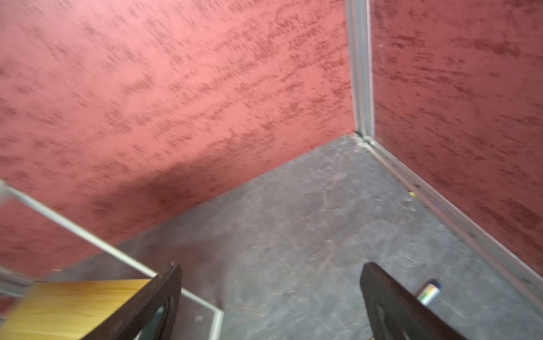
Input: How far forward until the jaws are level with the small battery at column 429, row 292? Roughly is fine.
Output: 10 centimeters
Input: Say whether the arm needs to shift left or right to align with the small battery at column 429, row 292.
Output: right
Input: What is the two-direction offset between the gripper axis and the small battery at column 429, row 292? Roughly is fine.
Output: right 22 centimeters, down 17 centimeters
